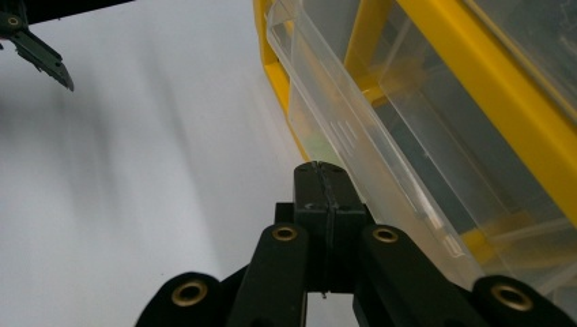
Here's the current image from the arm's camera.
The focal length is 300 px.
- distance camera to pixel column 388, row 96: 20 cm
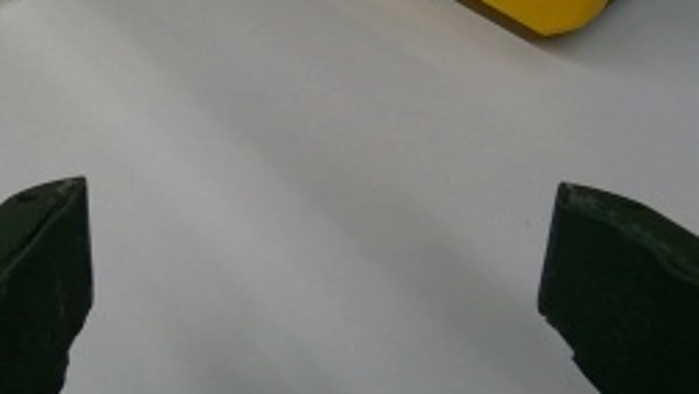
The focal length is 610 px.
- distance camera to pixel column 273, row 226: 19 cm
